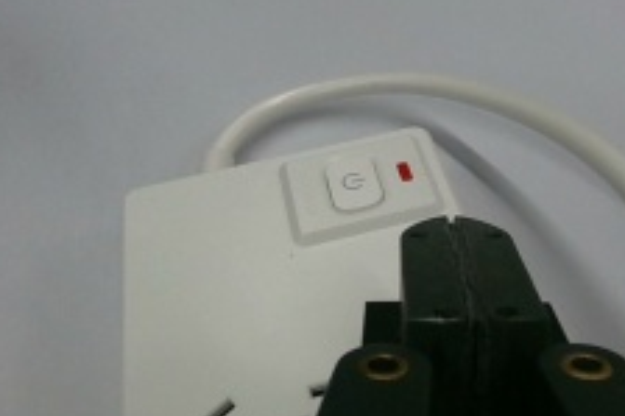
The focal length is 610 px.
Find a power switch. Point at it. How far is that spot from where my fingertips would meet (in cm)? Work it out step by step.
Where the fingertips would meet: at (445, 275), depth ≈ 11.2 cm
Power switch: at (352, 177), depth ≈ 15.6 cm
Ahead = object depth - fingertip depth = 15.6 - 11.2 = 4.4 cm
Right of the fingertips ≈ -2.0 cm
Down from the fingertips ≈ -2.2 cm
Total distance = √(ahead² + right² + down²) = √(4.4² + (-2.0)² + (-2.2)²) = 5.3 cm
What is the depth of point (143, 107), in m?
0.216
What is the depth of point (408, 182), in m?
0.155
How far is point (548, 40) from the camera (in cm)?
22.9
